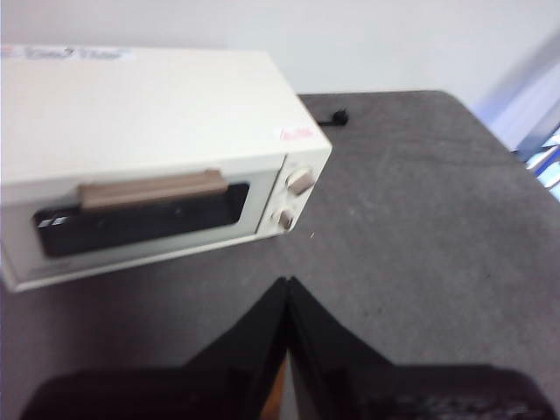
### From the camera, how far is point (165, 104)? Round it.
About 17 inches.

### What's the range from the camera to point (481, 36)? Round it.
About 40 inches.

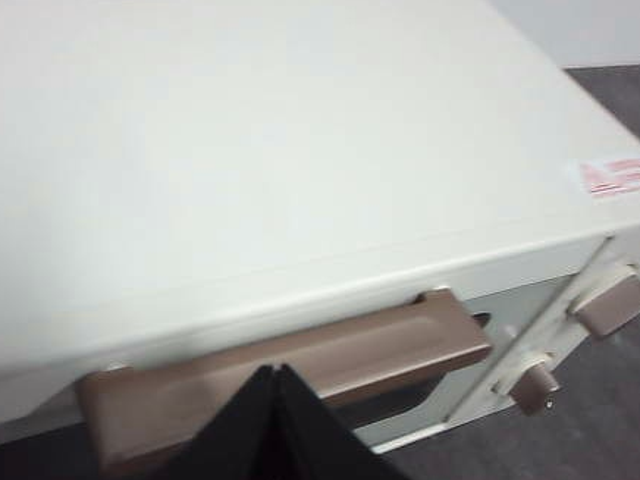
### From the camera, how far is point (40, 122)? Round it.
About 9 inches.

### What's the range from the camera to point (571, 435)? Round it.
About 18 inches.

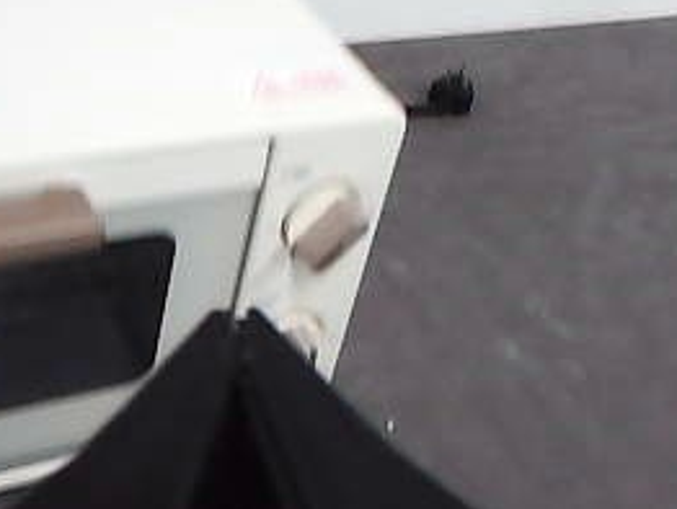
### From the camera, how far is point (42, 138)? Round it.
About 16 inches.

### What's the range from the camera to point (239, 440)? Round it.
About 5 inches.

